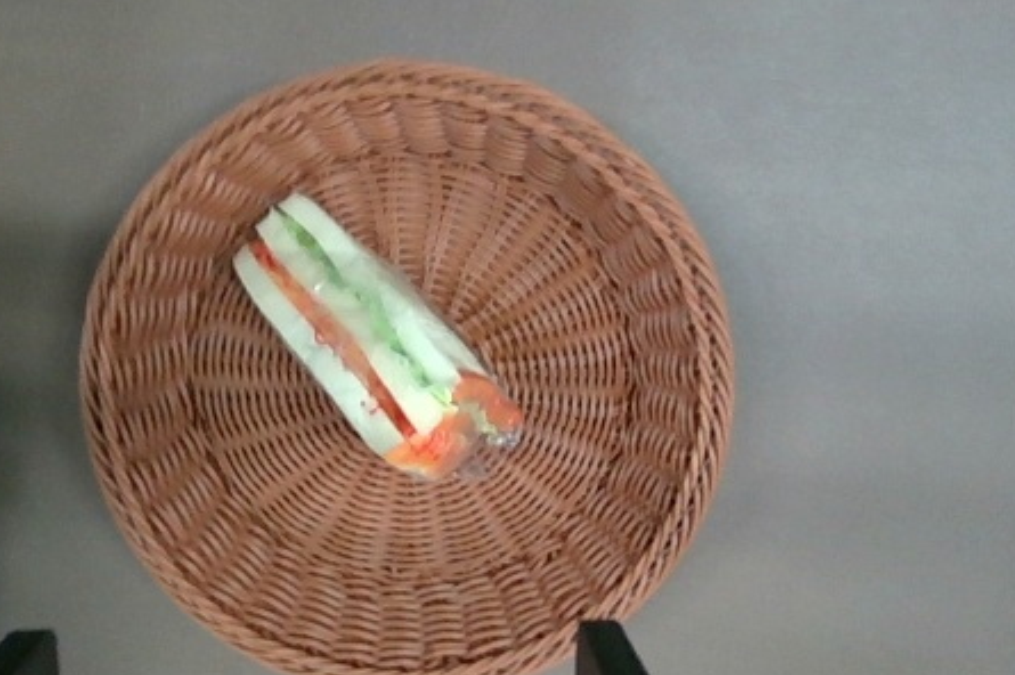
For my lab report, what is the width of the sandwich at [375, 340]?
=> My estimate is 5 cm.
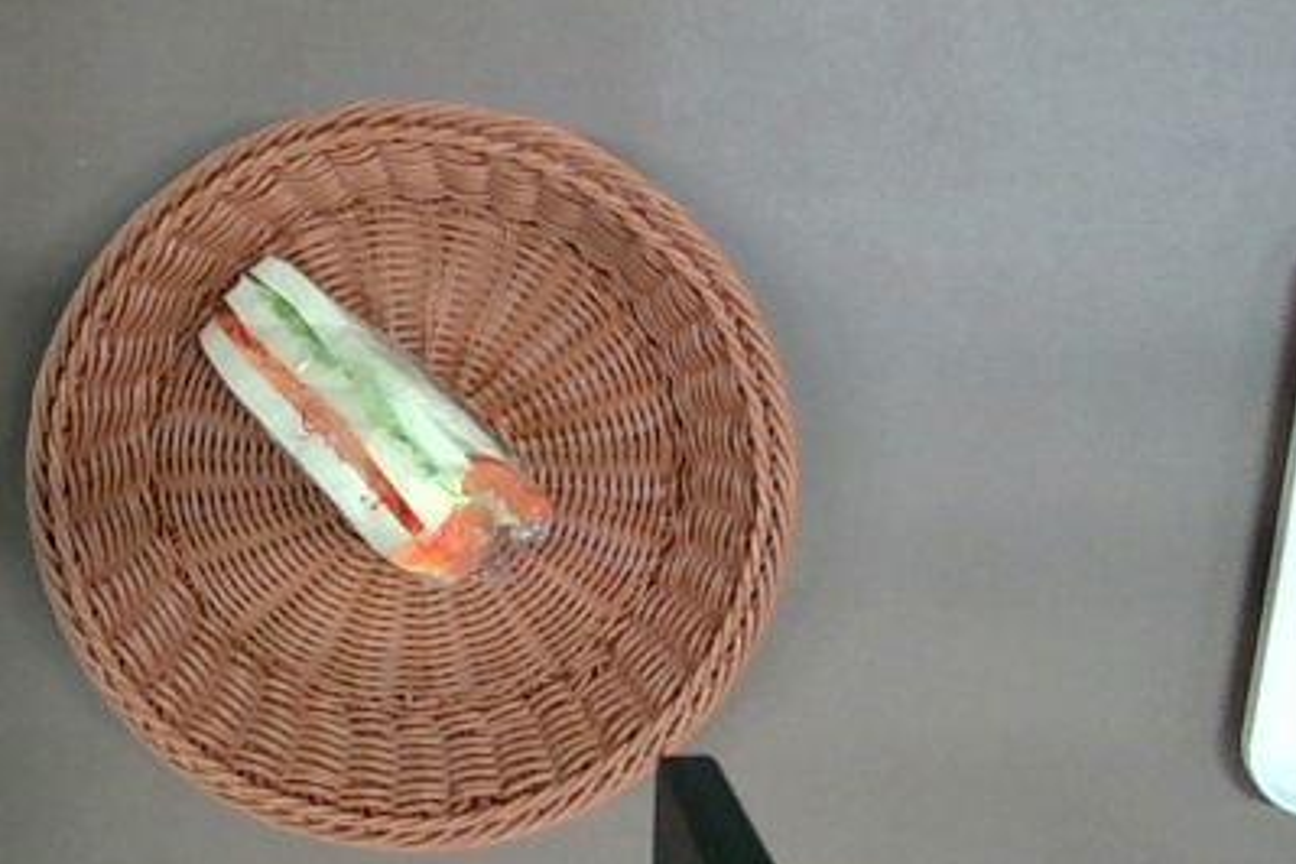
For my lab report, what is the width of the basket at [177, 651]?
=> My estimate is 29 cm.
